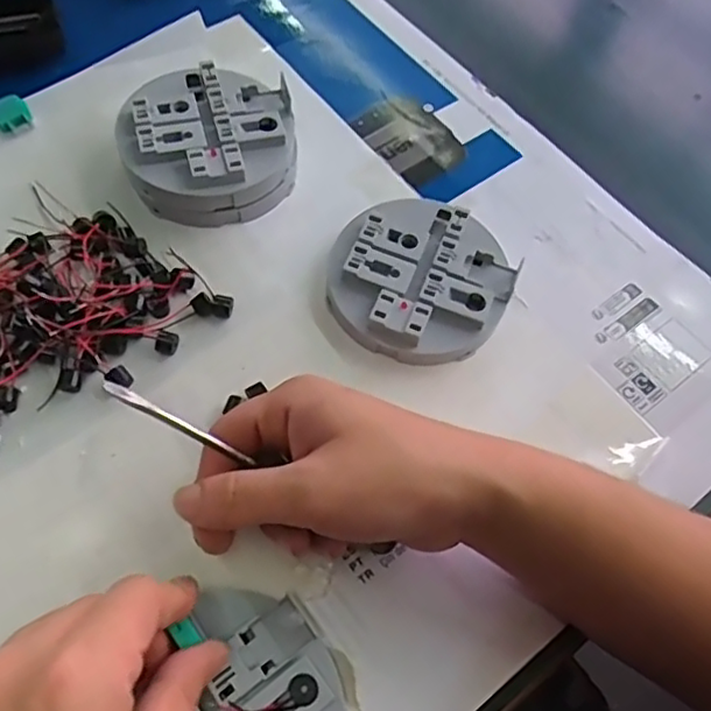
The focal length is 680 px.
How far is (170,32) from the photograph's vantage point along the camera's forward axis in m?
0.47

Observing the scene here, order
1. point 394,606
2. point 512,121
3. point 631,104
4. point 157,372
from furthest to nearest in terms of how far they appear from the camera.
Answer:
point 631,104 → point 512,121 → point 157,372 → point 394,606

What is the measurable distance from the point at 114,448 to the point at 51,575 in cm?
6.5

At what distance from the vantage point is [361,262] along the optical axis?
37.7cm

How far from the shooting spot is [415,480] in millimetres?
258

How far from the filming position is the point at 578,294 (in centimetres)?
40.1

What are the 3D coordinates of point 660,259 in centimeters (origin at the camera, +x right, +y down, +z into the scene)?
(18.4, -5.8, 41.0)

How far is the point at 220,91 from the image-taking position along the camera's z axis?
16.14 inches

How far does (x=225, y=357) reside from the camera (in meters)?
0.37

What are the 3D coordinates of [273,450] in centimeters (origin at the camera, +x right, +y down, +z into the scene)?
(-3.5, 4.1, 29.2)

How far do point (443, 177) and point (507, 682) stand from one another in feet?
0.97

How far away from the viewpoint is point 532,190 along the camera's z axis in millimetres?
430

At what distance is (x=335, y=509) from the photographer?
0.843 ft

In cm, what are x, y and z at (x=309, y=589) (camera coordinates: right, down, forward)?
(-2.1, 10.9, 31.7)

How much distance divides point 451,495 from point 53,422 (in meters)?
0.21

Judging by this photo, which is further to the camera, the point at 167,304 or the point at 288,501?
the point at 167,304

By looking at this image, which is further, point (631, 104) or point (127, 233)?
point (631, 104)

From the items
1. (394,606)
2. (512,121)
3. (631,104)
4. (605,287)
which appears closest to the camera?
(394,606)

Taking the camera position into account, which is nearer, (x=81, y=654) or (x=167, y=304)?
(x=81, y=654)

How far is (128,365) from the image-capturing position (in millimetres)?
359

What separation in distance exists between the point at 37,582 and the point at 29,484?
1.90 inches

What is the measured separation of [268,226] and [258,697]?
0.26 meters

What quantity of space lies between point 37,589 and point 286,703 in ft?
0.42
